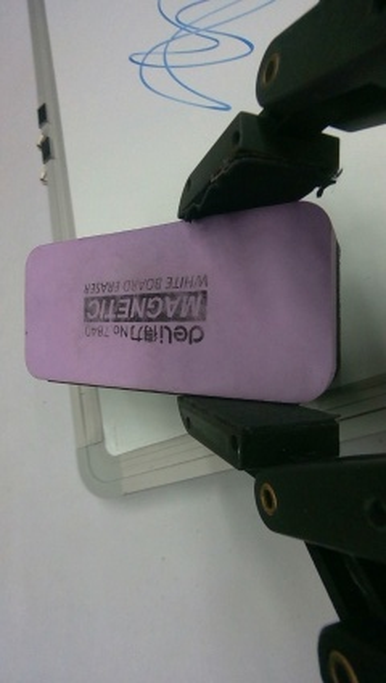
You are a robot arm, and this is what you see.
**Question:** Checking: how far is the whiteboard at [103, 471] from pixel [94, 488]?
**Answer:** 9 millimetres.

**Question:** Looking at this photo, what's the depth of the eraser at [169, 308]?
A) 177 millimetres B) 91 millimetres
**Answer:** B) 91 millimetres

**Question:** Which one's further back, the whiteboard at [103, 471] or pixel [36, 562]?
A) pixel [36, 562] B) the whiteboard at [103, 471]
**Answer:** A) pixel [36, 562]

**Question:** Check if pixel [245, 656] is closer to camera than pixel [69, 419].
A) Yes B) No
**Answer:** A) Yes

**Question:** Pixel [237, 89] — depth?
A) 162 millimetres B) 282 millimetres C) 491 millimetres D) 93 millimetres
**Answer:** A) 162 millimetres

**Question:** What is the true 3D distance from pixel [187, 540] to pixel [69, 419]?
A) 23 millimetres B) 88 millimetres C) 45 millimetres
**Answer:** B) 88 millimetres

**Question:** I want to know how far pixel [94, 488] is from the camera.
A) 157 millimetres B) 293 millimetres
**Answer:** A) 157 millimetres

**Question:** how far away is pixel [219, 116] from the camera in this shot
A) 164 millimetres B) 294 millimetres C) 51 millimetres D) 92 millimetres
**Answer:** A) 164 millimetres

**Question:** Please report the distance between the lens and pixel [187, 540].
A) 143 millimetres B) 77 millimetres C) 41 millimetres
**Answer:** A) 143 millimetres

